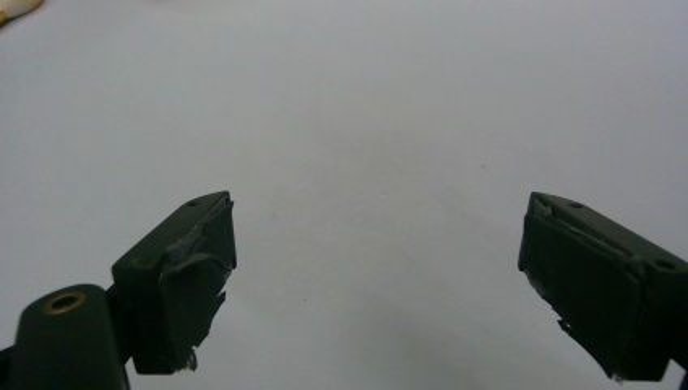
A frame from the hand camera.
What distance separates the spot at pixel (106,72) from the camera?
23.9 centimetres
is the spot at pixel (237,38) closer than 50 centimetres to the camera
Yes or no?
yes
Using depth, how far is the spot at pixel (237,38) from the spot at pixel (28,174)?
15.5 centimetres
